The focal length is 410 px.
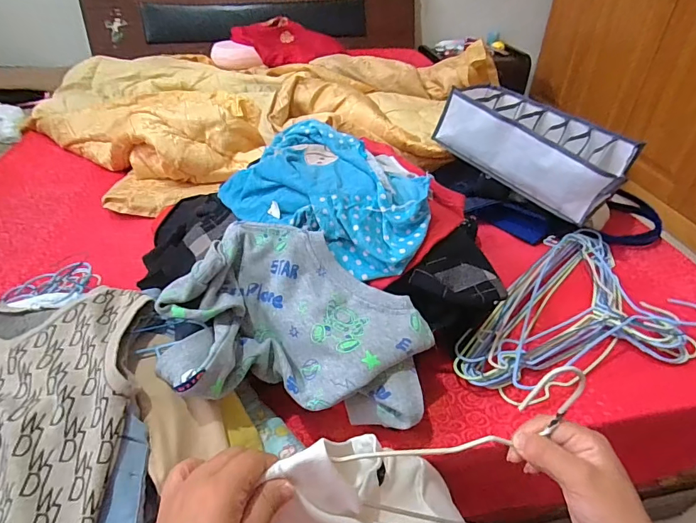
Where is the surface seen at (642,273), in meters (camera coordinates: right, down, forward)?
(0.541, 0.023, 0.759)

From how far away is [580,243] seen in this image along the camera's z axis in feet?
2.512

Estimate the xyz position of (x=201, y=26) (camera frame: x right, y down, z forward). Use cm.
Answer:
(-74.4, -119.1, 209.3)

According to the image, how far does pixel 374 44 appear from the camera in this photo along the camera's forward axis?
215.4 cm

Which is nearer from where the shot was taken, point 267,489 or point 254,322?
point 267,489

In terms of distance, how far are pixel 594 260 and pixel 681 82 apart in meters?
1.390

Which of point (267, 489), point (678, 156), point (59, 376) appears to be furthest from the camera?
point (678, 156)

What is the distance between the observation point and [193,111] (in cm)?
100.0

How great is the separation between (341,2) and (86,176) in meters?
1.596

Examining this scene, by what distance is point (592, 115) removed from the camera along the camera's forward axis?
80.91 inches

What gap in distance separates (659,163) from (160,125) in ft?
6.338

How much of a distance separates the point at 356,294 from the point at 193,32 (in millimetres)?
2144

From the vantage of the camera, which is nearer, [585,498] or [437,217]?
[585,498]

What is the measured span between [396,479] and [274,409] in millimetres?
180

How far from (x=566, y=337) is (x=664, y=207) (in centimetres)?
158.0

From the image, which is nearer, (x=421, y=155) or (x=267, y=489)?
(x=267, y=489)

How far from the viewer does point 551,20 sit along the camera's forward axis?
228.3 cm

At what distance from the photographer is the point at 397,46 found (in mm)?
2170

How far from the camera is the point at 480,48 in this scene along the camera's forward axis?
1611mm

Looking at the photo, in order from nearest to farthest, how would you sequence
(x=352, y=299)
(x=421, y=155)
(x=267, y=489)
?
(x=267, y=489), (x=352, y=299), (x=421, y=155)

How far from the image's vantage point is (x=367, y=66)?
4.866 feet

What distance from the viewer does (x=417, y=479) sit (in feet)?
1.535

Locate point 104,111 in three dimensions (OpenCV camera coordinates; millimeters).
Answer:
(-703, -432, 1190)
